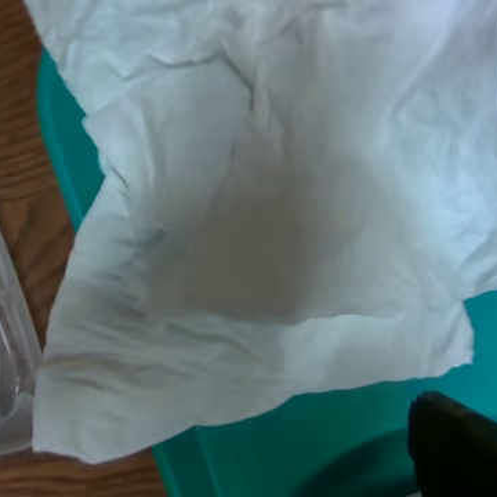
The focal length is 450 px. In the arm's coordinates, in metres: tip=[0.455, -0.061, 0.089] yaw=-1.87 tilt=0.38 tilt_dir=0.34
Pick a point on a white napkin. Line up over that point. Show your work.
White napkin: pixel (301, 315)
Where the gripper would land: (246, 301)
Offset right in the picture: about 0.021 m
Offset up in the picture: about 0.002 m
Picture right, in the arm's axes = (cos(yaw), sin(yaw)) = (cos(-1.87), sin(-1.87)) = (-0.295, -0.956)
Picture up, in the arm's axes = (-sin(yaw), cos(yaw)) = (0.956, -0.295)
Move = offset right * picture right + offset up * picture up = 0.021 * (-0.295, -0.956) + 0.002 * (0.956, -0.295) = (-0.004, -0.021) m
New position = tip + move = (0.455, -0.061) + (-0.004, -0.021) = (0.451, -0.082) m
Length of the move = sqrt((-0.004)^2 + (-0.021)^2) = 0.021 m
Already lined up (within 0.02 m)? 0.021 >= 0.02, so no
